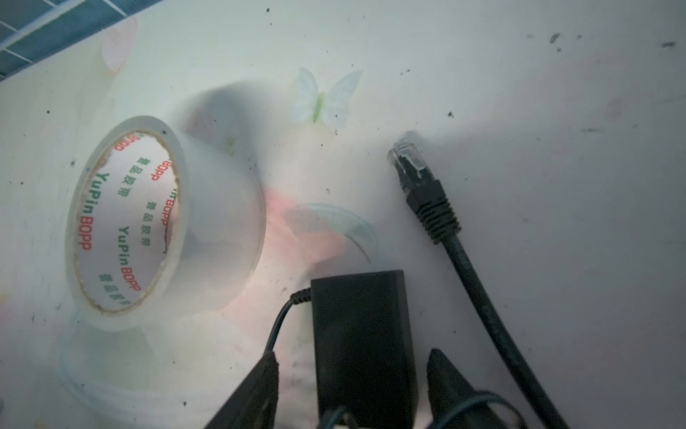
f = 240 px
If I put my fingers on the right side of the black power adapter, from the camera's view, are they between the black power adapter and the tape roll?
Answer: No.
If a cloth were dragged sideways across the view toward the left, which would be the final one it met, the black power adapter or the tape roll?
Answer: The tape roll.
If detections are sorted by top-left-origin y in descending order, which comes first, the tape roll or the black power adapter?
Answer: The black power adapter.
